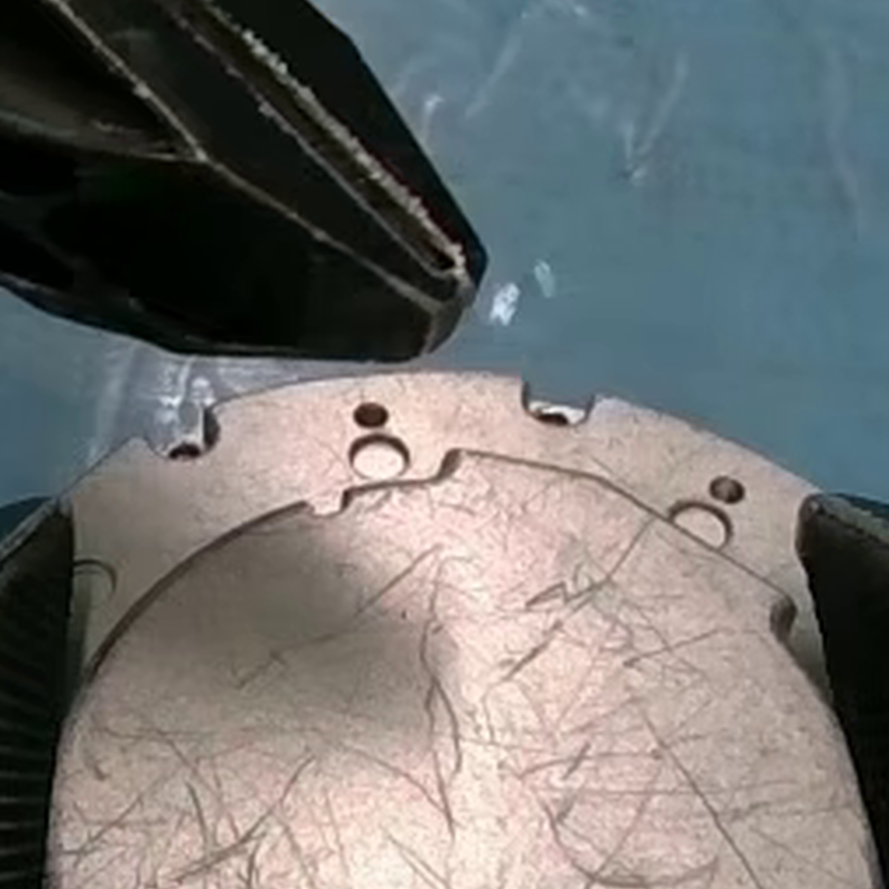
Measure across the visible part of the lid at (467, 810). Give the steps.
Real span ≈ 4.7 cm
Edges: (54, 810), (862, 810)
Span in the image = 862 − 54 = 808 px
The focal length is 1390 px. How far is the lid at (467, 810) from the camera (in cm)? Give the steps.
Depth = focal length × real span ÷ span in the image = 1390 × 4.7 ÷ 808 = 8.1 cm
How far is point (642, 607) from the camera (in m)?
0.09
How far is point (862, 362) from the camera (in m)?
0.17
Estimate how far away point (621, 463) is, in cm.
10.4
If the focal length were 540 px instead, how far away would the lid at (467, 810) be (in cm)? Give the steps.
Depth = focal length × real span ÷ span in the image = 540 × 4.7 ÷ 808 = 3.1 cm
